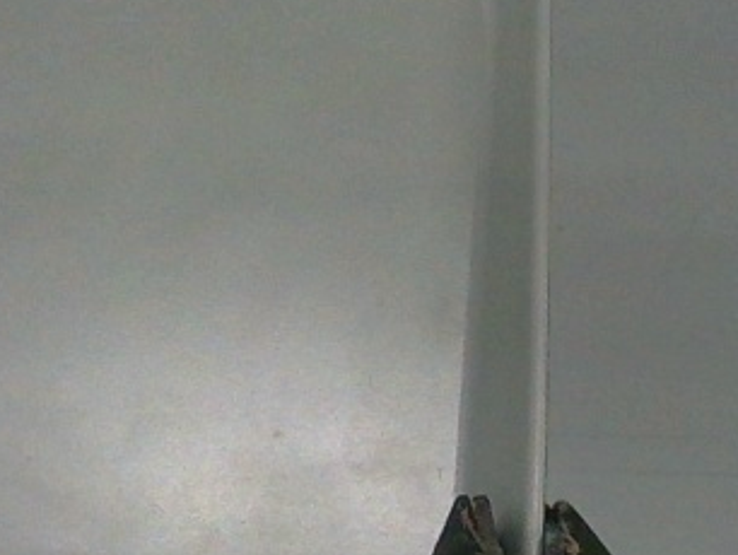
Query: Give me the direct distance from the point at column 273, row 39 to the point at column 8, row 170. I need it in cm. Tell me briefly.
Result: Approximately 4.3cm.
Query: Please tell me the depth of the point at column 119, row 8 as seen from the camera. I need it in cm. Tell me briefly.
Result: About 15.5cm.
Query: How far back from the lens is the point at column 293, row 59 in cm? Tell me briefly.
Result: Around 14.6cm.
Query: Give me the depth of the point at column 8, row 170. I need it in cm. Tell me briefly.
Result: I'd say 14.1cm.
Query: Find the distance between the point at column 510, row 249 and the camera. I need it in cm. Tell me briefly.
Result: 12.1cm from the camera.
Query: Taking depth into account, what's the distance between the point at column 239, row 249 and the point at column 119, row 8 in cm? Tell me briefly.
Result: It comes to 5.2cm.
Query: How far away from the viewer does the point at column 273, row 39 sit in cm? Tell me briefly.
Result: I'd estimate 14.8cm.
